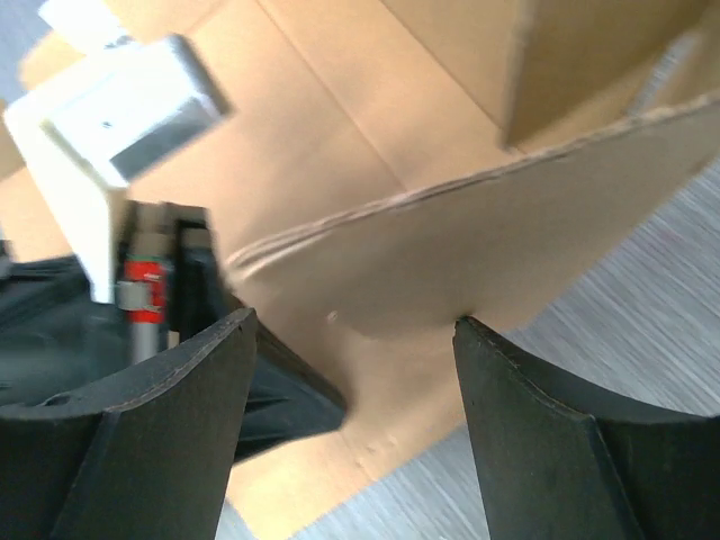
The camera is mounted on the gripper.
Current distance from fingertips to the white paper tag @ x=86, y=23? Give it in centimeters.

Estimated at 13.0 cm.

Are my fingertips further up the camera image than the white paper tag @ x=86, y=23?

No.

